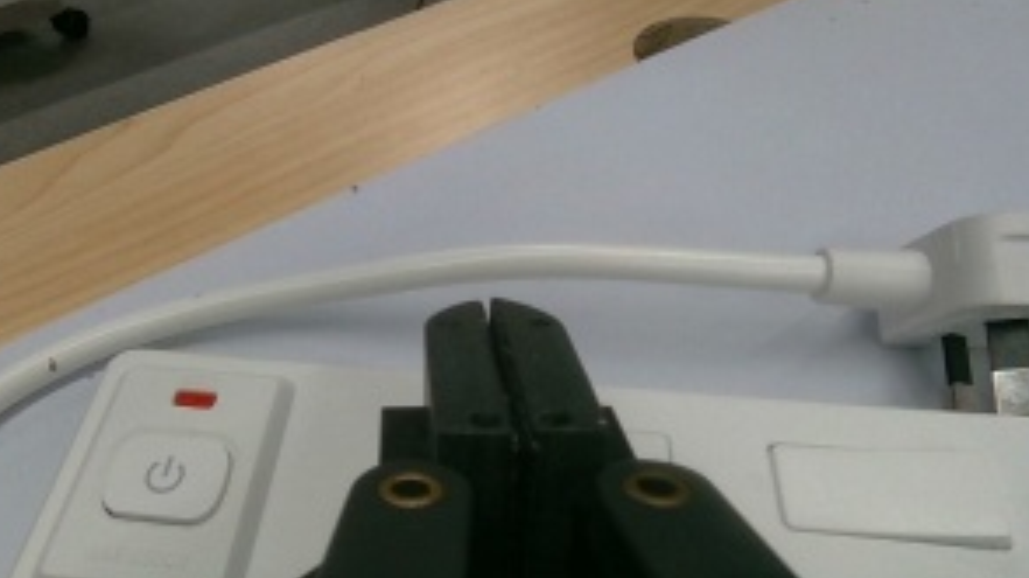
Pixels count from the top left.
To pick up the power button, how wide is it across? Measure in mm. Digits only.
18

